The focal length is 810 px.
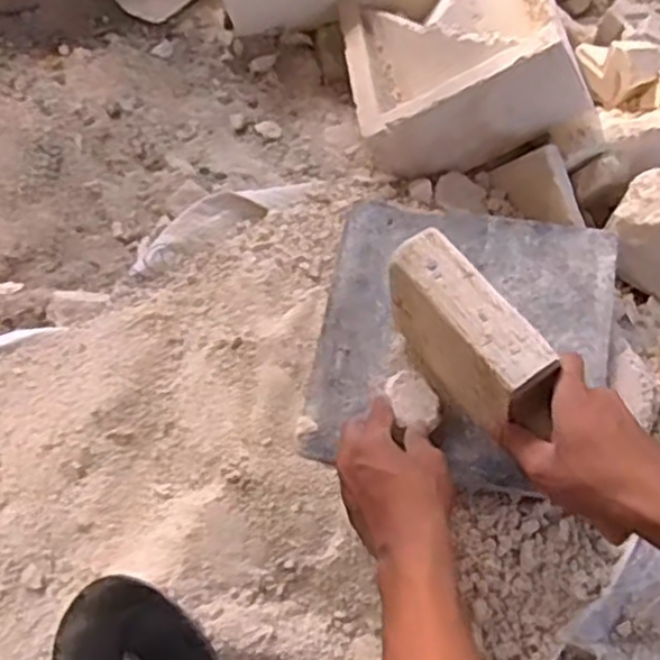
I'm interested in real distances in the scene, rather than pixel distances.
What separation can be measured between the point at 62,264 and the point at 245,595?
1.256ft

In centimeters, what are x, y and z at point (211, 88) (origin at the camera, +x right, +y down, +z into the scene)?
(-11.9, -24.9, 87.6)

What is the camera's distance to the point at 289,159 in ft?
2.718

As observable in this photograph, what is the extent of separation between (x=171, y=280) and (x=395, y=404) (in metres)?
0.259

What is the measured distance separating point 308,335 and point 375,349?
5.9cm

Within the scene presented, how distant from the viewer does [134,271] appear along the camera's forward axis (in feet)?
2.533

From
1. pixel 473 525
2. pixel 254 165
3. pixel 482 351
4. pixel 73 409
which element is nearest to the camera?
pixel 482 351

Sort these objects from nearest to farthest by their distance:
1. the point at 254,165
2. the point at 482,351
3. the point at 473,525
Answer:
the point at 482,351 → the point at 473,525 → the point at 254,165

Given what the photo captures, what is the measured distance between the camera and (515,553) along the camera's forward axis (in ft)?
2.074

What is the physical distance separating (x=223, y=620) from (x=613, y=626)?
0.313 m

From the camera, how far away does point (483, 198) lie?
78.3 cm

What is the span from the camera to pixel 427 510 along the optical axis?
0.511 metres

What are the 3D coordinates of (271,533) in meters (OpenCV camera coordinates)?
(-0.044, 0.160, 0.631)

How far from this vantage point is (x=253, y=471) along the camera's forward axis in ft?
2.097

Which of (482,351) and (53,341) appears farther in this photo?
(53,341)

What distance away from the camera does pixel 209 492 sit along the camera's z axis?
0.640 meters

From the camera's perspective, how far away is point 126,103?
880mm

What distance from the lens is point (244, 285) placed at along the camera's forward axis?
0.730 m

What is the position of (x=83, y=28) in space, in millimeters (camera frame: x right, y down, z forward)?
(-258, -320, 921)

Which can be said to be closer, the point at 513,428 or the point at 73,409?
the point at 513,428

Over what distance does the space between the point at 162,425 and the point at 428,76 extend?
1.358 feet

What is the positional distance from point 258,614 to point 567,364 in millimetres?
299

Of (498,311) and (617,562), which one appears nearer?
(498,311)
